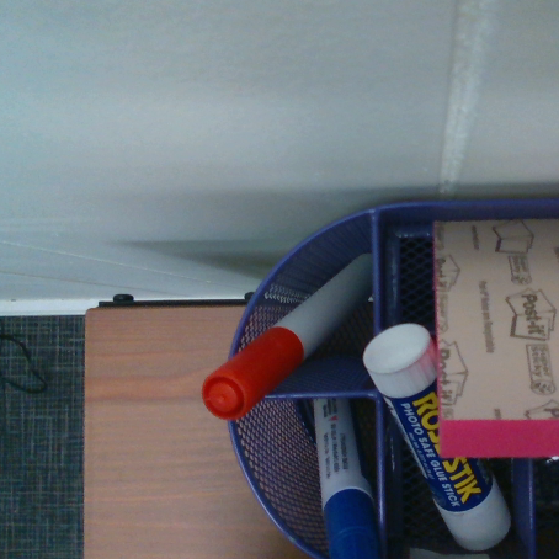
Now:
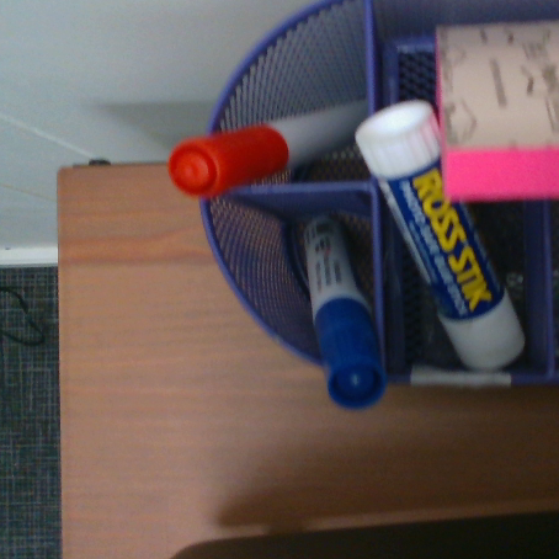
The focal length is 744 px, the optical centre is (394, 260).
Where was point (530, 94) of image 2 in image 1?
[513, 335]
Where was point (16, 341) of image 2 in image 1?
[19, 389]
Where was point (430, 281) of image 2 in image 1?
[427, 476]
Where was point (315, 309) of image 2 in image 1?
[324, 495]
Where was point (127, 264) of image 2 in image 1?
[147, 400]
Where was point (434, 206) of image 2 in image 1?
[430, 421]
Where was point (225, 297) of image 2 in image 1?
hidden
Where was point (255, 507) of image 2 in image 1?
out of view
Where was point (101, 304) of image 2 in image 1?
[123, 438]
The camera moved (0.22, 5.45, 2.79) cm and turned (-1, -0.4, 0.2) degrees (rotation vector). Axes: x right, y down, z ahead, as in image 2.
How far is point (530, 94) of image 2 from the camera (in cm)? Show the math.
Match in image 1: (513, 335)
Lens distortion: small
With the camera's turn undone = (513, 335) rotated by (1, 0.4, -0.2) degrees = (518, 322)
Parallax in y = 322 - 94 = 228 px
Pixels from centre = 322 - 260 = 62 px
Depth = (focal length × move down - pixels from centre × move ahead) / parallax = (744 × 5.45 - 62 × 2.79) / 228 = (4054.8 - 172.98) / 228 = 3881.82 / 228 = 17.0 cm
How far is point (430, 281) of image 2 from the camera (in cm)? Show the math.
Match in image 1: (427, 476)
Lens distortion: small
With the camera's turn undone = (427, 476) rotated by (1, 0.4, -0.2) degrees = (433, 462)
Parallax in y = 462 - 281 = 181 px
Pixels from centre = 462 - 260 = 202 px
Depth = (focal length × move down - pixels from centre × move ahead) / parallax = (744 × 5.45 - 202 × 2.79) / 181 = (4054.8 - 563.58) / 181 = 3491.22 / 181 = 19.3 cm
